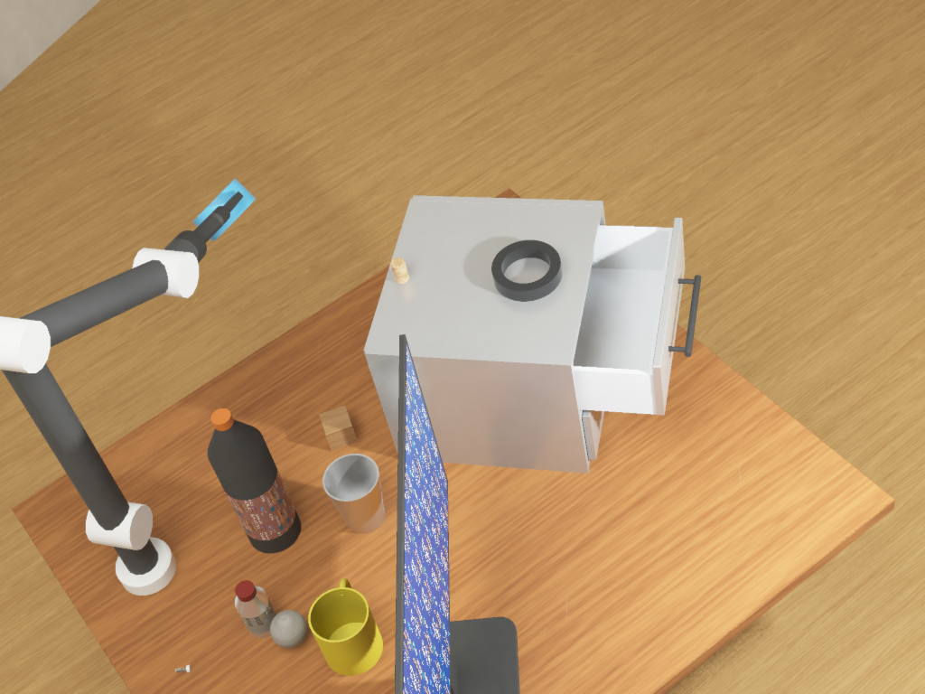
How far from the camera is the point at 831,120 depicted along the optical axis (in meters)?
3.91

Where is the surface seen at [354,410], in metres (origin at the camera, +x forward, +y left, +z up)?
(2.478, 0.186, -0.110)

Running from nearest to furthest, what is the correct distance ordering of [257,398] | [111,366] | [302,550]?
1. [302,550]
2. [257,398]
3. [111,366]

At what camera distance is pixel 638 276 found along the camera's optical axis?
2.37 m

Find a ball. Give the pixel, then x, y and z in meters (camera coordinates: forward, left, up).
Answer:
(288, 629), at (2.160, 0.262, -0.425)

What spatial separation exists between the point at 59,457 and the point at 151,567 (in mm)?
315

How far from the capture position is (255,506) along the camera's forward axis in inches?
87.11

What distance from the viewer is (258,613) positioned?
7.103 ft

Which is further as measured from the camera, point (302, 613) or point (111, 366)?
point (111, 366)

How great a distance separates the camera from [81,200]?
4.20 metres

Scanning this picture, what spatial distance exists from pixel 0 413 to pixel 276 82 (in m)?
1.36

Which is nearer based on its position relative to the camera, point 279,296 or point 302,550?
point 302,550

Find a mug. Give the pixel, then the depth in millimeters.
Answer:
(342, 623), 2199 millimeters

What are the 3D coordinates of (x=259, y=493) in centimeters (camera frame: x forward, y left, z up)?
(219.5, 31.0, -22.5)

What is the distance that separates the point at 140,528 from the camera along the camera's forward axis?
7.246 feet

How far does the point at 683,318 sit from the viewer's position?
3.55 metres

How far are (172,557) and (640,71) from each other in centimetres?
238.9

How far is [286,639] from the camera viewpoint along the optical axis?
2162 millimetres

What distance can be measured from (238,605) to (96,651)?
1180 mm
